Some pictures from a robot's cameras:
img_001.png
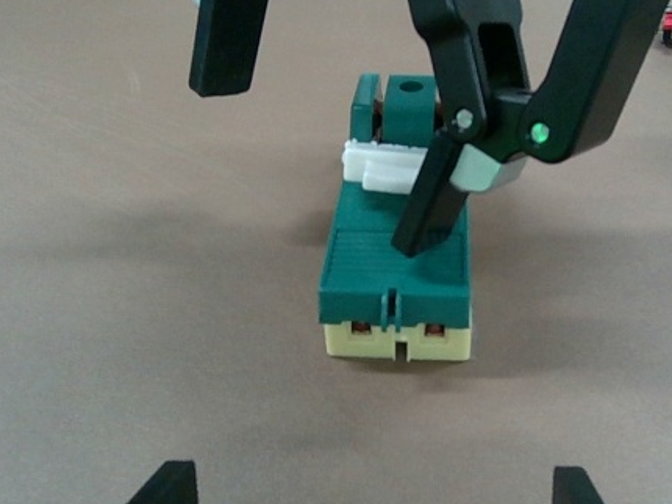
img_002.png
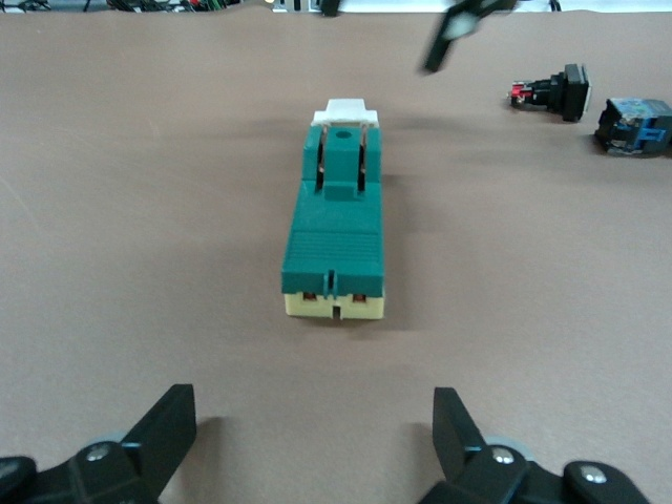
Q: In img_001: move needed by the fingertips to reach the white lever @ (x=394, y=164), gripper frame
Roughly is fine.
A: Right: 0 centimeters, up: 9 centimeters, forward: 3 centimeters
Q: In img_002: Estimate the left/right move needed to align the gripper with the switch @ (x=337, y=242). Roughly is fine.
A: Right: 1 centimeter
